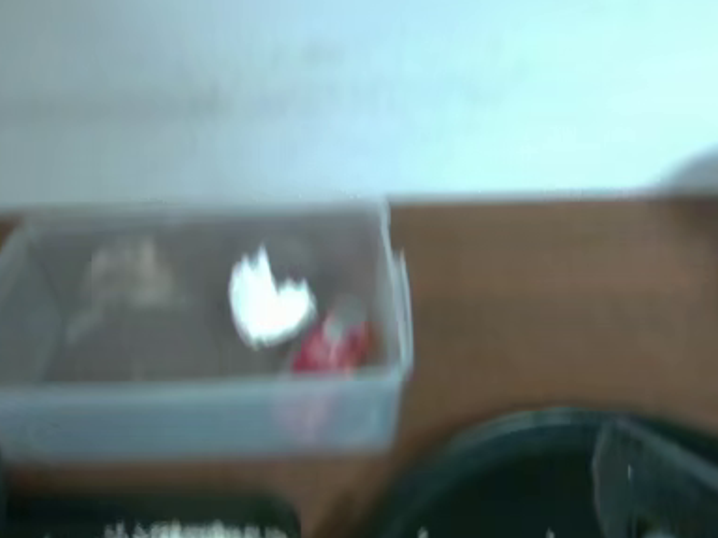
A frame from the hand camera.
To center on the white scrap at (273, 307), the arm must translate left.
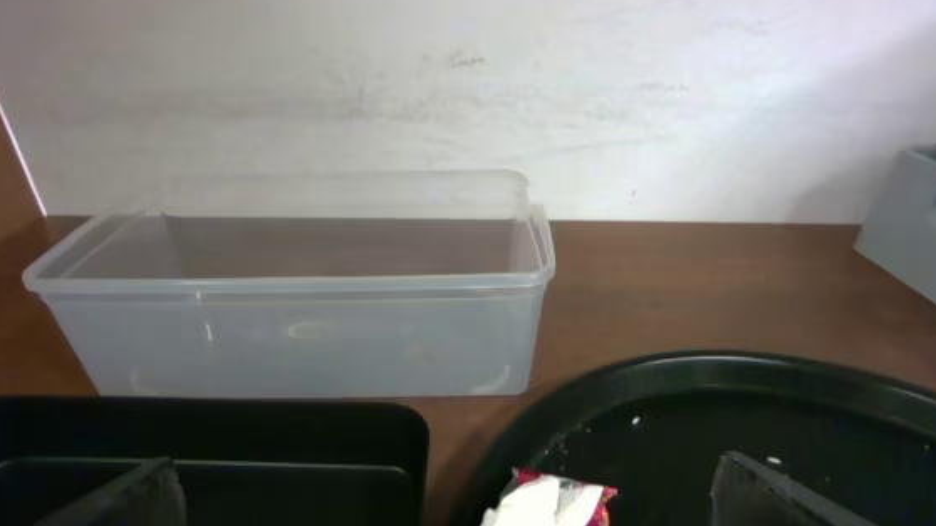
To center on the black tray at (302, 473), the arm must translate left.
